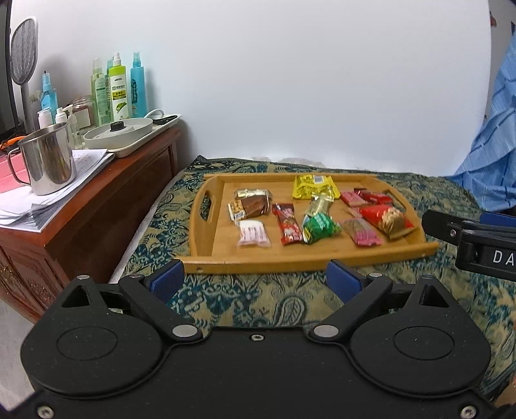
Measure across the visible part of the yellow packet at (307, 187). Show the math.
Real span: about 8.5 cm
Edges: (292, 187), (336, 187)
Apparent span = 336 - 292 = 44 px
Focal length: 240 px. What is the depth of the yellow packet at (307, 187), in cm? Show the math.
Distance from the camera = focal length * real span / apparent span = 240 * 8.5 / 44 = 46.4 cm
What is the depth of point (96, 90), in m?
0.49
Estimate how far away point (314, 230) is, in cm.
32.0
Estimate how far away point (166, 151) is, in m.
0.54
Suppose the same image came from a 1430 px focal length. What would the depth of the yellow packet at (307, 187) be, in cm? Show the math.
Distance from the camera = focal length * real span / apparent span = 1430 * 8.5 / 44 = 276.2 cm
